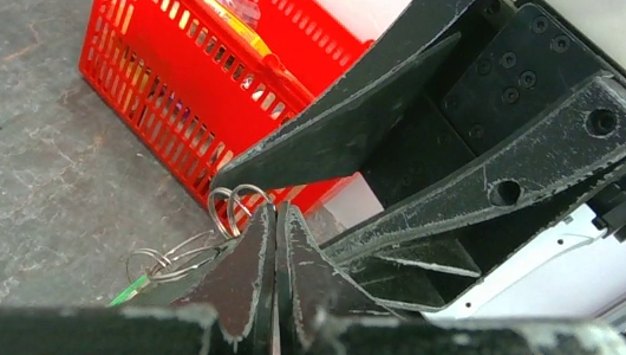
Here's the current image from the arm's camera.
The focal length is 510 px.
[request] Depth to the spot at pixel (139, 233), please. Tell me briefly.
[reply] It's roughly 59.2 centimeters from the lens.
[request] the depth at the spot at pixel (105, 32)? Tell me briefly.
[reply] The spot at pixel (105, 32) sits about 65.4 centimeters away.
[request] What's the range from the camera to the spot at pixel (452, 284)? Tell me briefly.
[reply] About 19.4 centimeters from the camera.
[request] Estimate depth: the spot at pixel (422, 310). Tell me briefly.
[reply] 19.7 centimeters, roughly.
